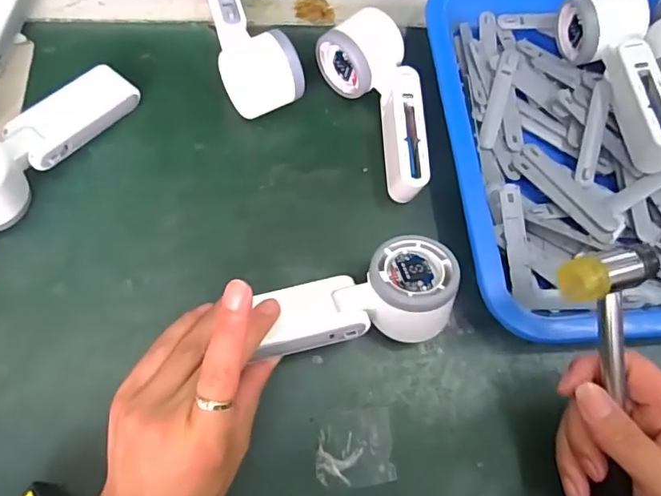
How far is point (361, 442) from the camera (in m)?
0.34
